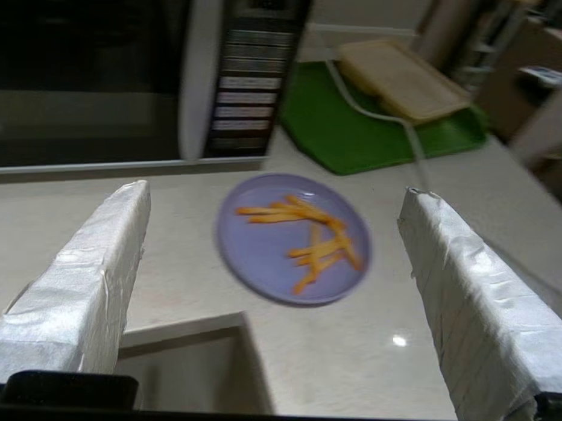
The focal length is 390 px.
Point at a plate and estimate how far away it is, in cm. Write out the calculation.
Location: (255, 244)
Opposite edges: (219, 212), (368, 268)
Size in the image = sqrt((368 - 219)**2 + (268 - 212)**2) = 159 px
Actual size ~ 19.3 cm
Distance = focal length * actual size / size in the image = 390 * 19.3 / 159 = 47.3 cm
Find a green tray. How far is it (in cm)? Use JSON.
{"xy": [355, 143], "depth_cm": 61.0}
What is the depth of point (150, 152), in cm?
48.6
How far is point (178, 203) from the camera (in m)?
0.484
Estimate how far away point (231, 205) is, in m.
0.482
